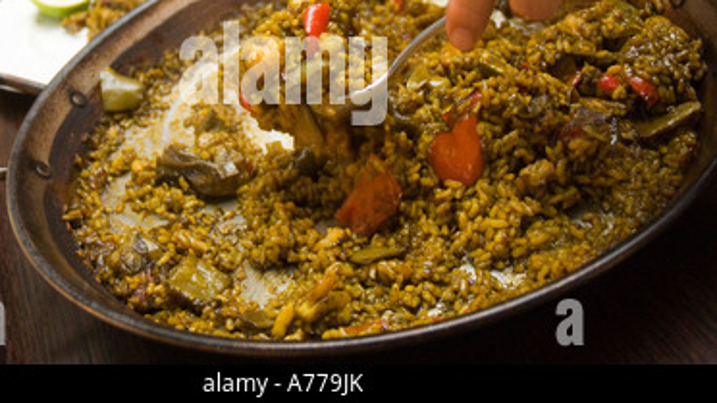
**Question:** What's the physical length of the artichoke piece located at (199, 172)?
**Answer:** 5.2 cm

